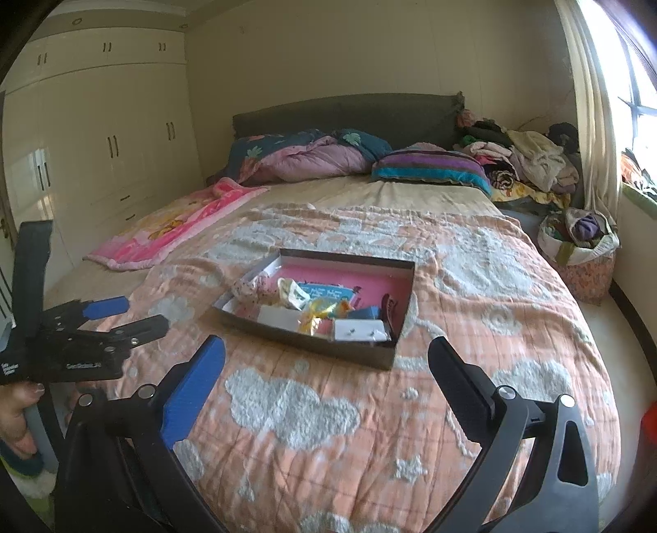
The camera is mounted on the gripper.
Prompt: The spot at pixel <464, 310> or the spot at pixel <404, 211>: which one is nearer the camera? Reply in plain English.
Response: The spot at pixel <464, 310>, it seems.

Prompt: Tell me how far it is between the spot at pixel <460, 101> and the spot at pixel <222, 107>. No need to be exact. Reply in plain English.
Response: Approximately 8 feet.

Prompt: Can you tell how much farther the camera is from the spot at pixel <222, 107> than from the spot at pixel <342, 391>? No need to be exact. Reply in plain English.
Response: Around 6 feet deeper.

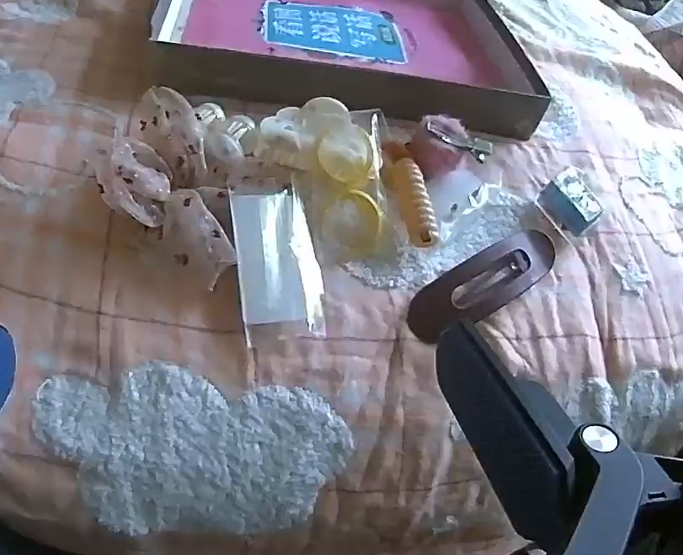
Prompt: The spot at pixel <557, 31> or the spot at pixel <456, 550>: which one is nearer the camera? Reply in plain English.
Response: The spot at pixel <456, 550>, it seems.

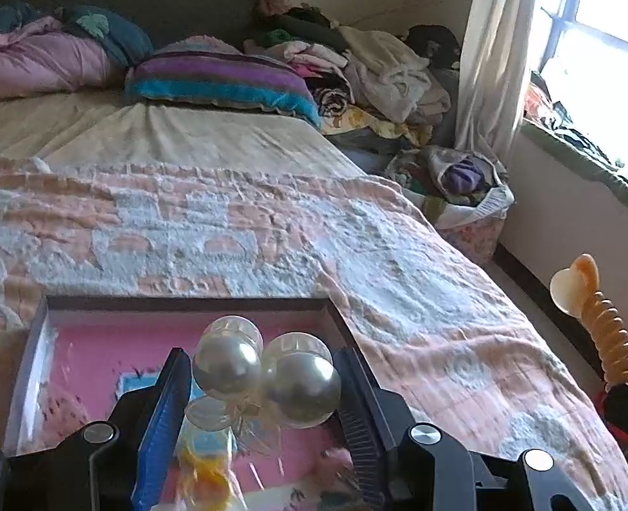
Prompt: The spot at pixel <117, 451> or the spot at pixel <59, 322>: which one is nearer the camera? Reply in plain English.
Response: The spot at pixel <117, 451>, it seems.

